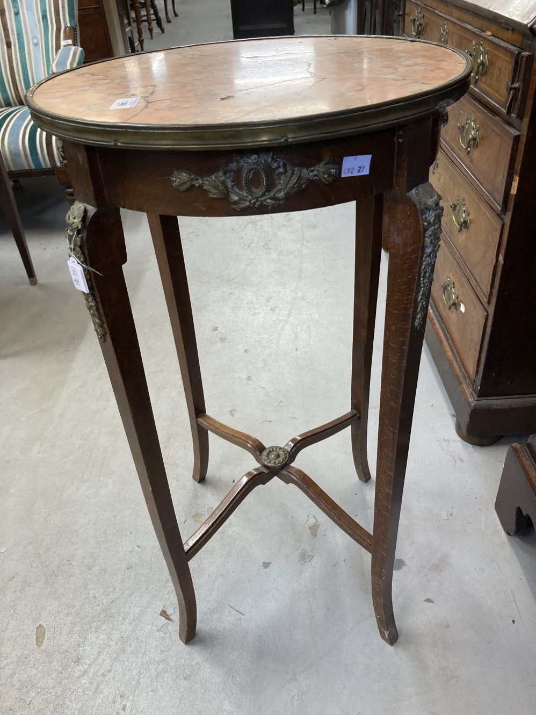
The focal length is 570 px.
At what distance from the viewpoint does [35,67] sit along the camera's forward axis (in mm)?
2838

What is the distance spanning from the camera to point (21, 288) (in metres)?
2.43

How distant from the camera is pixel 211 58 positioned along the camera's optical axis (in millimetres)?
948

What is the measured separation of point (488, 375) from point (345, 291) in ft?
3.04

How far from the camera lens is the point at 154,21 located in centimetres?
744

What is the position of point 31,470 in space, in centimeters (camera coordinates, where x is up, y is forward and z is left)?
(-32, 158, 66)

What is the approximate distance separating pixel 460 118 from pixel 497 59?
0.28 meters

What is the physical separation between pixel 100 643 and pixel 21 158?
2098 millimetres

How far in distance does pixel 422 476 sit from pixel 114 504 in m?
0.80

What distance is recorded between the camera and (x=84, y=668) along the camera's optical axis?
1126 millimetres

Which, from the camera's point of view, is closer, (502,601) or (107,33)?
(502,601)

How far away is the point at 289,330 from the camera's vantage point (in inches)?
80.7

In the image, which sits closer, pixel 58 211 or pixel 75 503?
pixel 75 503

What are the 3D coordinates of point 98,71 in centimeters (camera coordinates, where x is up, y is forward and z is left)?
(45, 89, 27)

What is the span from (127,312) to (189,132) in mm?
300

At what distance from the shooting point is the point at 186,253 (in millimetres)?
2646

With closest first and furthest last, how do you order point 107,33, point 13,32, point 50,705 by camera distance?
point 50,705 → point 13,32 → point 107,33

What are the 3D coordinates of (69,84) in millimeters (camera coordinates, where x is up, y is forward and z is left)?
(401, 831, 291)

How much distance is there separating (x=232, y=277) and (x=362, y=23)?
1.86 m

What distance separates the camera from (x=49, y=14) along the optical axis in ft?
9.21

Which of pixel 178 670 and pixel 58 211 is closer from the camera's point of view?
pixel 178 670

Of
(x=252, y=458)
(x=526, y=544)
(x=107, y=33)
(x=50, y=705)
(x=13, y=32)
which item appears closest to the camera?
(x=50, y=705)

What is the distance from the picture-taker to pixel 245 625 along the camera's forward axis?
1.19m
